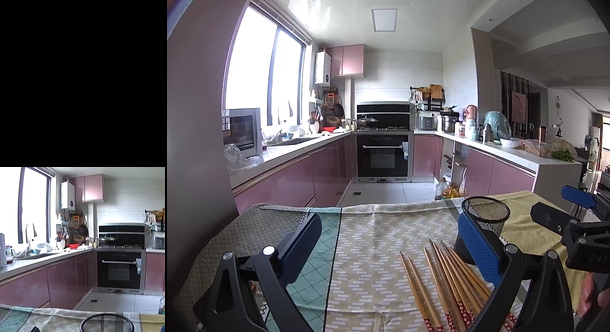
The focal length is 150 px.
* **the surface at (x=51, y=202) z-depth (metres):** 2.50
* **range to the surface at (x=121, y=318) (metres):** 0.23
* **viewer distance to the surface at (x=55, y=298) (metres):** 1.36
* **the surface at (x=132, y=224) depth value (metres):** 2.68
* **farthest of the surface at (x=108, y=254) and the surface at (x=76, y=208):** surface at (x=76, y=208)
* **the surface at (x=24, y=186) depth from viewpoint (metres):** 1.90
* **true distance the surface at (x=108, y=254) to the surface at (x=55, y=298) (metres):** 1.34
